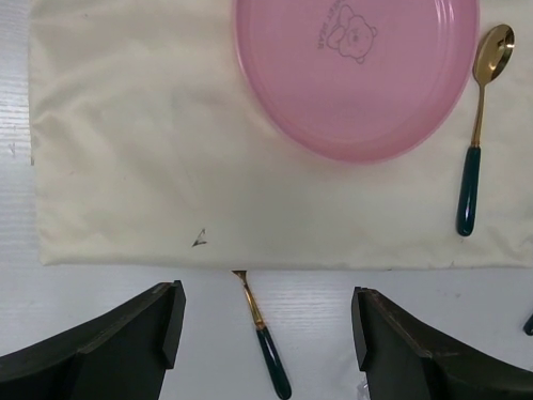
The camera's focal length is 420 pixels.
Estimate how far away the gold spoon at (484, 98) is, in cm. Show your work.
Physical span: about 17.6 cm
Endpoints: (456, 226), (501, 25)
Span in pixels = sqrt((501 - 456)^2 + (226 - 25)^2) = 206 px
Distance = focal length * physical span / span in pixels = 420 * 17.6 / 206 = 35.9 cm
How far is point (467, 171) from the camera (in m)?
0.386
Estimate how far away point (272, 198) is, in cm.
34.0
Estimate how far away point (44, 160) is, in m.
0.288
